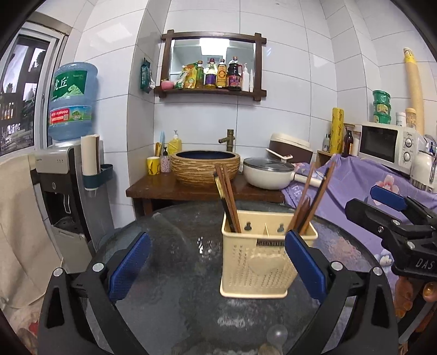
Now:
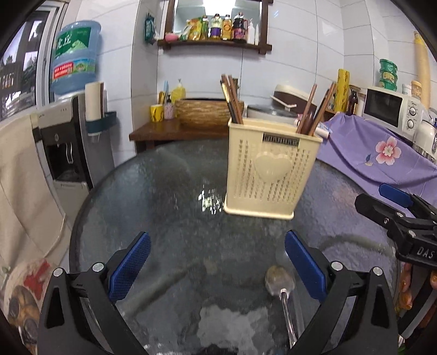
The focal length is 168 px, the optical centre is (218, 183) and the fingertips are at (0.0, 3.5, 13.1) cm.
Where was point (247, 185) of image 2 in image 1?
[241, 277]
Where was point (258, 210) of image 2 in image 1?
[253, 294]
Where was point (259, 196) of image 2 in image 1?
[253, 284]
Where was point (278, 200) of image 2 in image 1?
[271, 285]
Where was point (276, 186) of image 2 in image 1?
[269, 276]
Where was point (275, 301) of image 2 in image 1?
out of view
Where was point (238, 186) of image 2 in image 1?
[233, 278]
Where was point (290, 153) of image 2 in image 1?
[283, 252]
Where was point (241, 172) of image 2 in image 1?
[235, 269]
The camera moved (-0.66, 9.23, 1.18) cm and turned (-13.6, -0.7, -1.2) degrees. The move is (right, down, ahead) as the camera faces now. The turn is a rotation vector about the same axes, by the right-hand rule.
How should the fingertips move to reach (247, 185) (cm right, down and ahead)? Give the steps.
In image 1: (241, 277)
Lens distortion: too large to triangulate
Depth by eye: about 26.6 cm
Right of the camera = (x - centre x) * depth / focal length = (247 - 218) * 26.6 / 168 = 4.6 cm
Down from the camera = (y - centre y) * depth / focal length = (185 - 183) * 26.6 / 168 = 0.3 cm
Offset = (right, down, depth) - fingertips = (4.6, 0.3, 26.6) - (0.0, 3.5, 13.1) = (4.6, -3.2, 13.5) cm
Between the fingers? no
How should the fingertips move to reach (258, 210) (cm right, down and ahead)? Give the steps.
In image 1: (253, 294)
Lens distortion: too large to triangulate
Depth by eye: about 29.0 cm
Right of the camera: about 7.2 cm
Down from the camera: about 4.8 cm
Offset = (right, down, depth) - fingertips = (7.2, 4.8, 29.0) - (0.0, 3.5, 13.1) = (7.2, 1.3, 15.9) cm
Between the fingers? no
